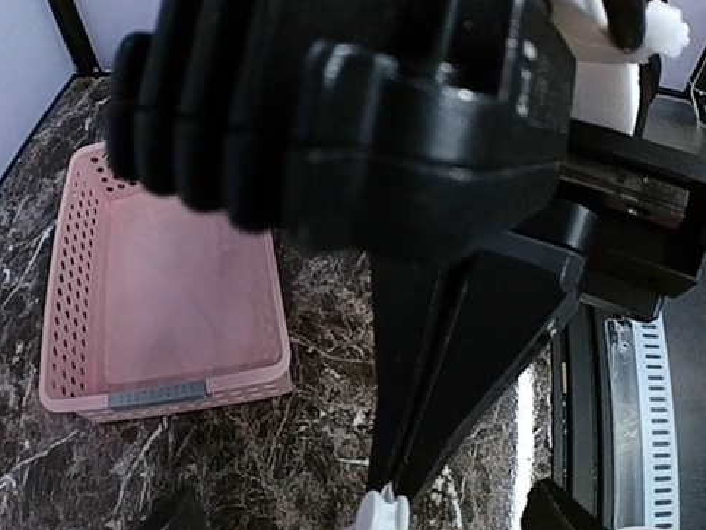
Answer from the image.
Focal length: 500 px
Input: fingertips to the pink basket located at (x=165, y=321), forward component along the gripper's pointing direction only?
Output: 32.6 centimetres
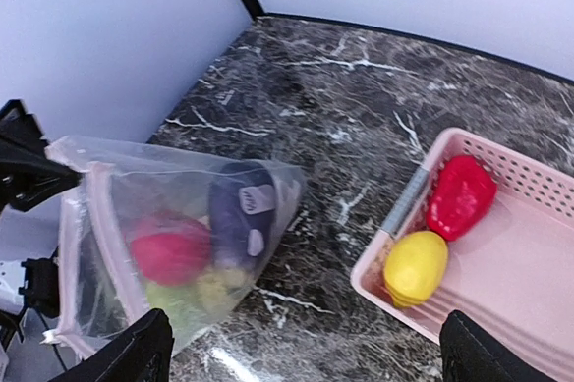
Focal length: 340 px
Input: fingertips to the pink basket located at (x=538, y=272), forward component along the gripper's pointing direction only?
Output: 16.3 centimetres
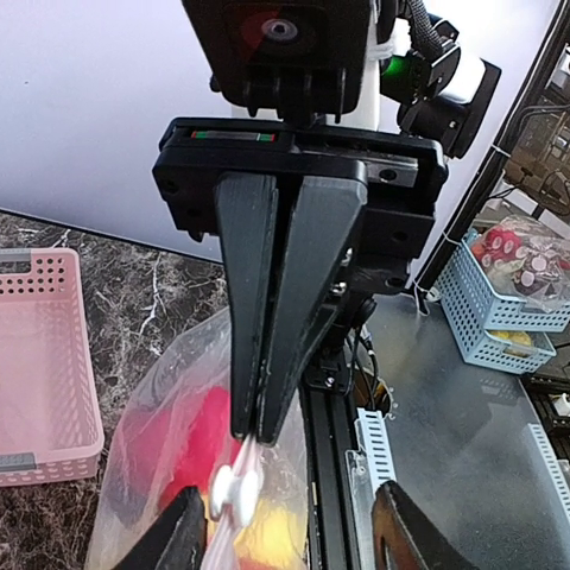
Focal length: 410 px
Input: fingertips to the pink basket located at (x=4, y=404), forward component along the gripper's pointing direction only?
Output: 22.1 centimetres
